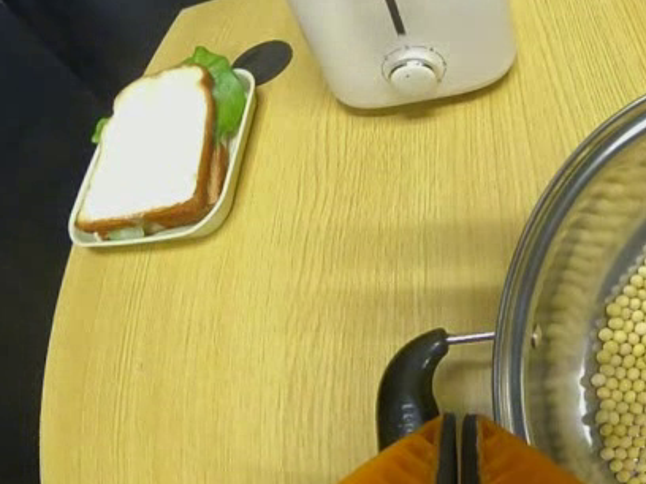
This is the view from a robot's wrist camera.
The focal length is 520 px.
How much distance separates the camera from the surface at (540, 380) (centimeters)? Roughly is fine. 16 centimeters.
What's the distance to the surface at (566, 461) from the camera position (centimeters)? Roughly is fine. 16 centimeters.
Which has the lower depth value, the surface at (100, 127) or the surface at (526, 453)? The surface at (526, 453).
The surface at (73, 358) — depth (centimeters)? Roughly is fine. 31 centimeters.
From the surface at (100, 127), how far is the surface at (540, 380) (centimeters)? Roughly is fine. 35 centimeters.
